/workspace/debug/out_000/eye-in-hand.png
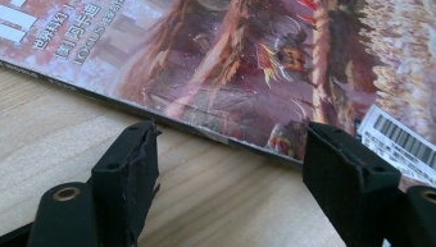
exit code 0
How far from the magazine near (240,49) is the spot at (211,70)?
about 0.019 m

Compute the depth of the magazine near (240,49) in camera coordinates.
about 0.130 m

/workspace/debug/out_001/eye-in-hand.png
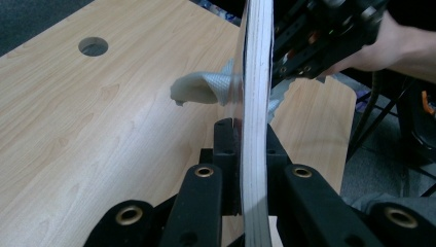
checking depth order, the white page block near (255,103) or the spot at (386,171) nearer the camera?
the white page block near (255,103)

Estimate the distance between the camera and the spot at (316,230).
about 0.052 m

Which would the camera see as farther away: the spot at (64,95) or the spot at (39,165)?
the spot at (64,95)

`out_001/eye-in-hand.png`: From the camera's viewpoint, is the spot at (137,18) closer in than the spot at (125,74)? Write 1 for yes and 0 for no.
0

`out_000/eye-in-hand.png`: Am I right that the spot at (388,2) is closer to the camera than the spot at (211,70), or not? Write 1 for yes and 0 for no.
0

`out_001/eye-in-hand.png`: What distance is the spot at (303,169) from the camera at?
about 0.075 m

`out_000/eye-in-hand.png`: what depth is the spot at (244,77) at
about 0.124 m

